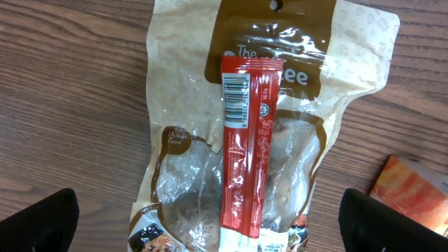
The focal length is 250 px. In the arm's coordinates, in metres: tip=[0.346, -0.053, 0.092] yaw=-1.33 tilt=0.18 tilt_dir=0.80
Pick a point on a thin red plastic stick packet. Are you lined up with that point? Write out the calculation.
Thin red plastic stick packet: at (251, 75)
Going straight down, the gripper lands at: (213, 134)
Gap right in the image ≈ 0.021 m
Gap up in the image ≈ 0.040 m
Image right, in the arm's axes = (cos(yaw), sin(yaw)) = (cos(-1.33), sin(-1.33)) = (0.238, -0.971)
Image up, in the arm's axes = (-sin(yaw), cos(yaw)) = (0.971, 0.238)
Move = gap right × image right + gap up × image up = 0.021 × (0.238, -0.971) + 0.040 × (0.971, 0.238) = (0.044, -0.011) m
Target = tip + move = (0.346, -0.053) + (0.044, -0.011) = (0.390, -0.064) m
Length of the move = √(0.044² + (-0.011)²) = 0.045 m
Lined up (within 0.02 m)? 0.045 ≥ 0.02, so no
